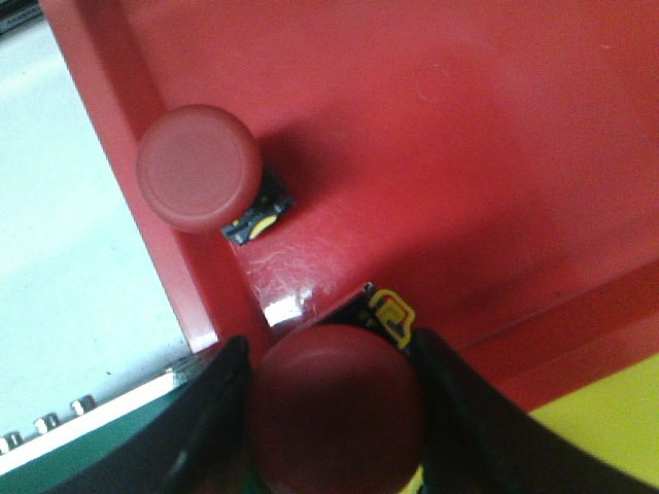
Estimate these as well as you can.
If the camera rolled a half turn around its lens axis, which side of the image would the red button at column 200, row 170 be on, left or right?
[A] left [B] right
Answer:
[B]
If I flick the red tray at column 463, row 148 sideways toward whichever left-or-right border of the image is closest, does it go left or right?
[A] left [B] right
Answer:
[B]
